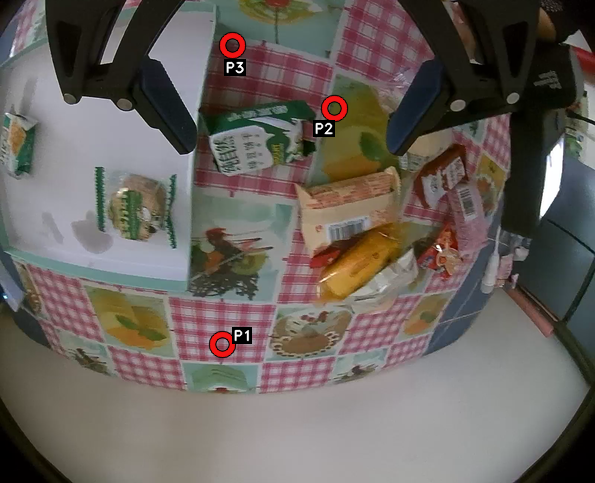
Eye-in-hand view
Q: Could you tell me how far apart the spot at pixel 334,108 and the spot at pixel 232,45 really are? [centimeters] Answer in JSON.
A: {"result_cm": 10.1}
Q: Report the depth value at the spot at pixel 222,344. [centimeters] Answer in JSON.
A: {"result_cm": 26.2}
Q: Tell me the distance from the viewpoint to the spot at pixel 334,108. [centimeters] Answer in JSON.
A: {"result_cm": 17.6}
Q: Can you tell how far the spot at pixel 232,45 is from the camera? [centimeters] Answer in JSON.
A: {"result_cm": 13.5}
